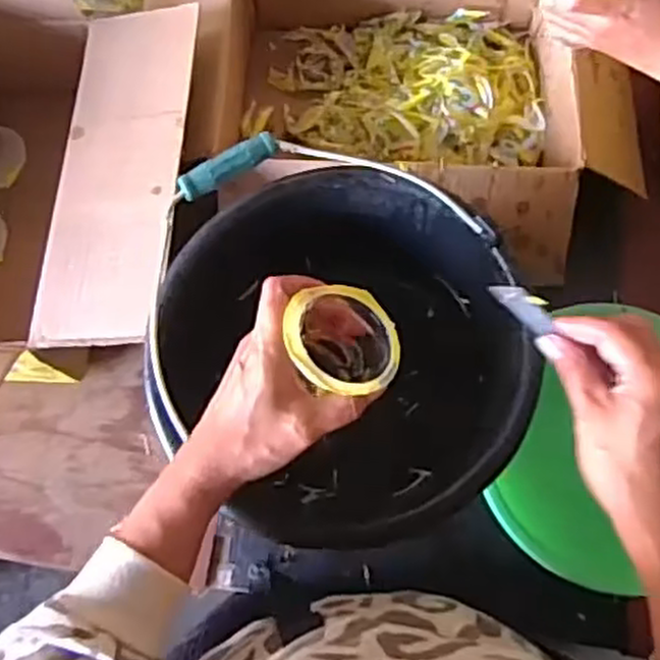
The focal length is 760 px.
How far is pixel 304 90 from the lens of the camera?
0.83 m

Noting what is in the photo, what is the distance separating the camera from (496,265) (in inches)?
22.68

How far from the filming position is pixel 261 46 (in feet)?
2.82

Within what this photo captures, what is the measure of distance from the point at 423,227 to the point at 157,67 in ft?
0.97

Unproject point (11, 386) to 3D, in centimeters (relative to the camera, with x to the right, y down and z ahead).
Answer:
(-31.3, 4.9, 77.1)

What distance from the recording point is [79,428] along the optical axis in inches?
30.13

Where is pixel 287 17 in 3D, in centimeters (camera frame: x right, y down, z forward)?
(-5.0, -37.4, 86.2)

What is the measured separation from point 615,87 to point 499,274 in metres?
0.30

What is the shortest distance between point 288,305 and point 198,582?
0.36m

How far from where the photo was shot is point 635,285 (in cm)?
80.1

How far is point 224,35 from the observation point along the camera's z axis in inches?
28.45

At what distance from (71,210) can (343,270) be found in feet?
0.81

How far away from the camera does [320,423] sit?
459 millimetres

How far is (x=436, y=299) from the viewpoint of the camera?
663mm

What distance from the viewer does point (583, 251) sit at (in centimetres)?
87.7

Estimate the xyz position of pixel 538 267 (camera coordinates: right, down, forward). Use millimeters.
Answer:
(200, -65, 731)

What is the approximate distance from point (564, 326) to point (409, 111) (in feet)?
1.25
